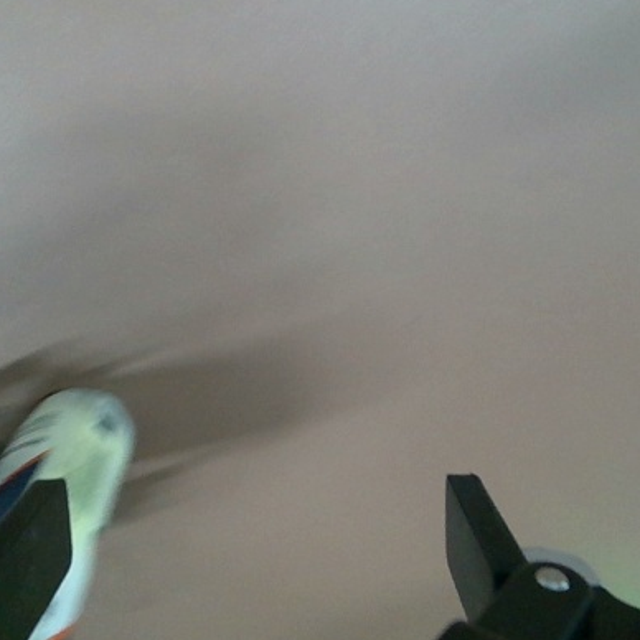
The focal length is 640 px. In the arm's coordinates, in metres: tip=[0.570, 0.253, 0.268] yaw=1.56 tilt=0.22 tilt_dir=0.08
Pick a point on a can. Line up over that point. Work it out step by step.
Can: pixel (89, 454)
Where the gripper would land: (271, 211)
Error right in the image ~ -0.116 m
Error up in the image ~ -0.135 m
Image right, in the arm's axes = (cos(yaw), sin(yaw)) = (cos(1.56), sin(1.56)) = (0.011, 1.000)
Image up, in the arm's axes = (-sin(yaw), cos(yaw)) = (-1.000, 0.011)
Move = error right * image right + error up * image up = -0.116 * (0.011, 1.000) + (-0.135) * (-1.000, 0.011) = (0.134, -0.117) m
Goal = tip + move = (0.570, 0.253) + (0.134, -0.117) = (0.704, 0.136) m
Distance to move = sqrt(0.134**2 + (-0.117)**2) = 0.178 m
Already lined up (within 0.02 m)? 0.178 >= 0.02, so no
